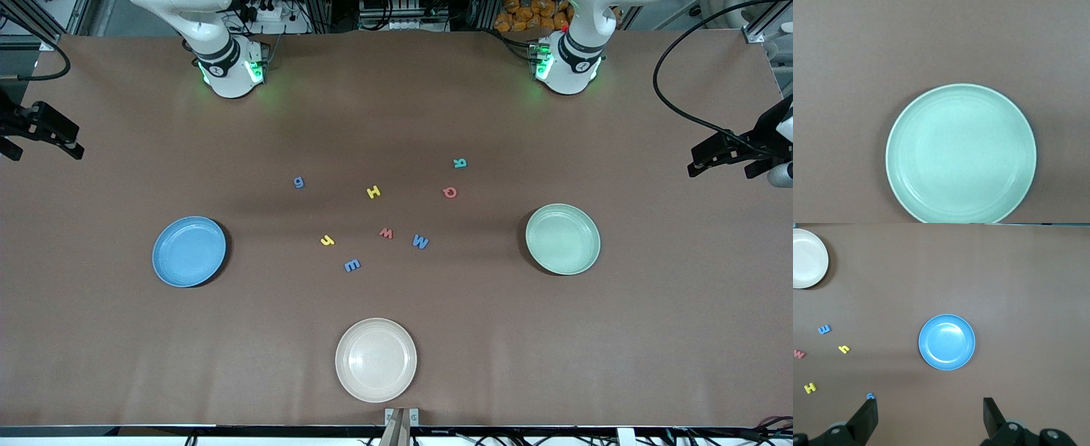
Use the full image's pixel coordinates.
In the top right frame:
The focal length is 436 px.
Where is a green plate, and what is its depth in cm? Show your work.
Location: (961, 158)
Edges: (885, 158), (1036, 158)
Size in pixels = 1036 - 885 = 151 px
Physical size ≈ 20.0 cm
Distance from the camera = focal length * physical size / size in pixels = 436 * 20.0 / 151 = 57.7 cm
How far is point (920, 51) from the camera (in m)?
0.580
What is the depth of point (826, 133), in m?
0.596
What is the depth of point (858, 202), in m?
0.610
